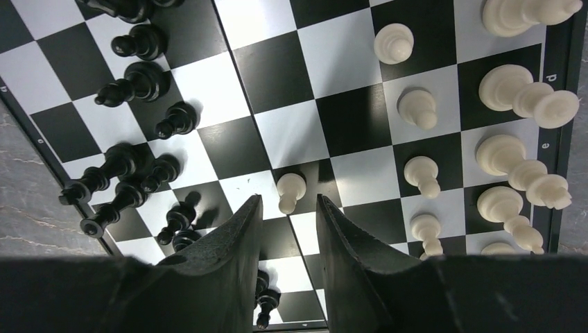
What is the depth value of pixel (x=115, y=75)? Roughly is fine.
0.15 m
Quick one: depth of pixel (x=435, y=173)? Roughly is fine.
0.14 m
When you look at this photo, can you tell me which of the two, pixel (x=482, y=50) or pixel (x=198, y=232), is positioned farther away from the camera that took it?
pixel (x=198, y=232)
